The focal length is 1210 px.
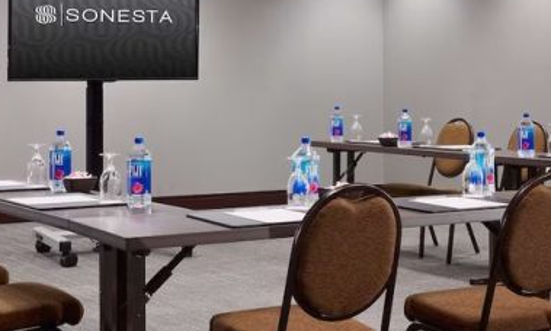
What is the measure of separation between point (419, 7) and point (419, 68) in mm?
529

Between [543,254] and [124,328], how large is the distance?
1254 millimetres

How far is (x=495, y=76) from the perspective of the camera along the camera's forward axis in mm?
9666

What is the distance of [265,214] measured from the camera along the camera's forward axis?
3828mm

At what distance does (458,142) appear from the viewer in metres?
7.89

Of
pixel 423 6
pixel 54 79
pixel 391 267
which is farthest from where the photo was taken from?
pixel 423 6

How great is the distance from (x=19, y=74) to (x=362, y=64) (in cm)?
433

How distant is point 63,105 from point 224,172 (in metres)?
1.52

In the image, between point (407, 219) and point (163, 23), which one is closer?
point (407, 219)

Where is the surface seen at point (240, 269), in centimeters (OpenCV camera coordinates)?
(-21, 63, 734)

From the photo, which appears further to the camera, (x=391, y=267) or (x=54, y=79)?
(x=54, y=79)

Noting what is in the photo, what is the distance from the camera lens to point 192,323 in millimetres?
5720

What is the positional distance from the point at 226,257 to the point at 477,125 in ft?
9.90

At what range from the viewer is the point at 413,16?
1055 centimetres

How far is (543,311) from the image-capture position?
3726mm

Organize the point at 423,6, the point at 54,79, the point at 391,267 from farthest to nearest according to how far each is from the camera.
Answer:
the point at 423,6 → the point at 54,79 → the point at 391,267

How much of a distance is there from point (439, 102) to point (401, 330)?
4.99m

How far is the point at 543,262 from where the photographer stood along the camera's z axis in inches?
142

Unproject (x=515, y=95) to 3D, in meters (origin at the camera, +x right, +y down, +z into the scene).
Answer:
(1.88, -0.55, 9.47)

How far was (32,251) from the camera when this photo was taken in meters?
8.08

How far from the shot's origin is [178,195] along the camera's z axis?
10171mm

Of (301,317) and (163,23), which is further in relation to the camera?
(163,23)

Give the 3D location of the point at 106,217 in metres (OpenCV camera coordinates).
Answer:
(-0.53, 0.16, 3.84)
